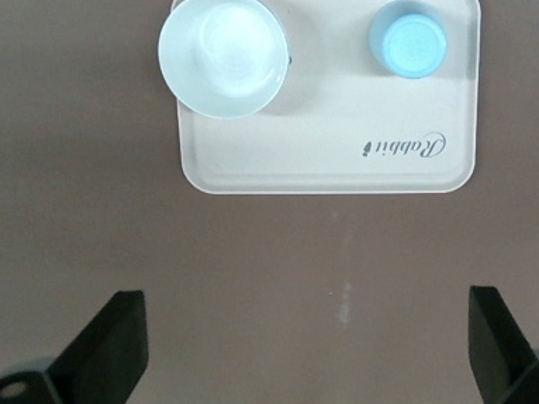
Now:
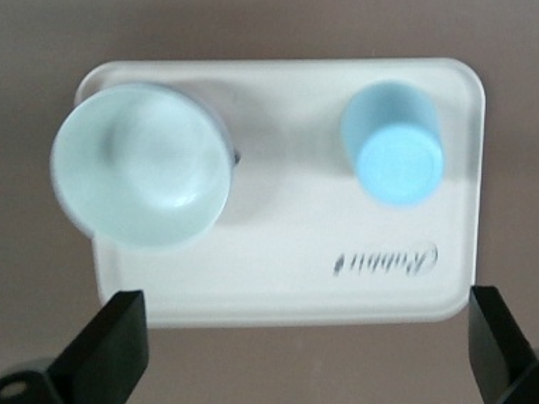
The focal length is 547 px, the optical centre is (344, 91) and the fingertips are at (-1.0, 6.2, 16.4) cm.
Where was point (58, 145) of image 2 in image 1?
[160, 40]
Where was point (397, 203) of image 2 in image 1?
[411, 77]
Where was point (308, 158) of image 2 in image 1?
[344, 61]
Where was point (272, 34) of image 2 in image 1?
out of view
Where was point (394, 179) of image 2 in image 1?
[409, 58]
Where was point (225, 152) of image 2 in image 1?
[283, 47]
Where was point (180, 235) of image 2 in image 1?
[248, 109]
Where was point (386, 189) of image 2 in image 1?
[403, 66]
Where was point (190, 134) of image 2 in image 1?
[256, 36]
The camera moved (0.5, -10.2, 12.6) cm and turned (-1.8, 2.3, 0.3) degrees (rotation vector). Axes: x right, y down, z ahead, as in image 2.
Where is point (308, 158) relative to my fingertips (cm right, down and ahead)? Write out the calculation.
In image 1: (344, 61)
Lens distortion: small
Corrected for the turn = (344, 61) rotated by (1.8, -2.3, -0.3) degrees = (322, 44)
Parallax in y = 44 − 158 = -114 px
Pixels from centre = 44 − 91 = -47 px
Depth = (focal length × move down − pixels from centre × move ahead) / parallax = (547 × (-10.2) − (-47) × 12.6) / (-114) = (-5579.4 − (-592.2)) / (-114) = -4987.2 / (-114) = 43.7 cm
Right of the camera = (x − centre x) × depth / focal length = (308 − 344) × 43.7 / 547 = -2.9 cm
Down from the camera = (y − centre y) × depth / focal length = (158 − 91) × 43.7 / 547 = 5.4 cm
Offset = (right, down, depth) − fingertips = (-2.9, 5.4, 43.7) − (-1.0, 6.2, 16.4) = (-1.9, -0.8, 27.3) cm
Would the fingertips close on that exact spot? no
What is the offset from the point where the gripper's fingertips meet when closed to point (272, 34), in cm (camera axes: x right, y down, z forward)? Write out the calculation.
In image 1: out of view, so can't triangulate
Estimated depth ≈ 40.8 cm
Right of the camera = (x − centre x) × depth / focal length = (272 − 344) × 40.8 / 547 = -5.4 cm
Down from the camera = (y − centre y) × depth / focal length = (34 − 91) × 40.8 / 547 = -4.3 cm
Offset = (right, down, depth) − fingertips = (-5.4, -4.3, 40.8) − (-1.0, 6.2, 16.4) = (-4.4, -10.5, 24.4) cm
Would the fingertips close on that exact spot? no
